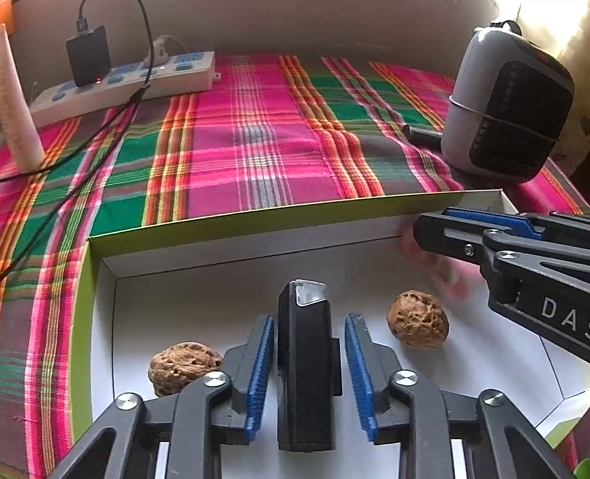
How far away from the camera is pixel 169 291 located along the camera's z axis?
0.14 m

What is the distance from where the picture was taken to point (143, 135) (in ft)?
0.73

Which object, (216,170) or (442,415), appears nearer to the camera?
(442,415)

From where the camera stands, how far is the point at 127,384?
0.11m

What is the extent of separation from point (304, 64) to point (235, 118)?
18.4cm

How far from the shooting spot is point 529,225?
10.8cm

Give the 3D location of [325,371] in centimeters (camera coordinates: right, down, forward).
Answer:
(1.0, 4.6, 9.7)

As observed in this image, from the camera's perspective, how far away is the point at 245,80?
0.30 meters

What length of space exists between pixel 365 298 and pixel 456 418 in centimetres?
8.6

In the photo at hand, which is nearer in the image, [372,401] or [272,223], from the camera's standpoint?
[372,401]

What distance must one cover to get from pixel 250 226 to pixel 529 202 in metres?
0.26

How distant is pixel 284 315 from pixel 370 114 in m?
0.24

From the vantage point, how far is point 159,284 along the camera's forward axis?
139mm

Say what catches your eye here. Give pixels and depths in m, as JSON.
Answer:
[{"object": "upright clip light", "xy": [304, 371], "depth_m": 0.096}, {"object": "white box", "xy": [212, 256], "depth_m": 0.144}]

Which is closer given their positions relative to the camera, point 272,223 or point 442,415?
point 442,415

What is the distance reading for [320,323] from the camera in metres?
0.11

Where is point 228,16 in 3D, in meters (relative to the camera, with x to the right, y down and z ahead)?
(-0.102, -0.331, 0.340)

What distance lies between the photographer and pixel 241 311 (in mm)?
135
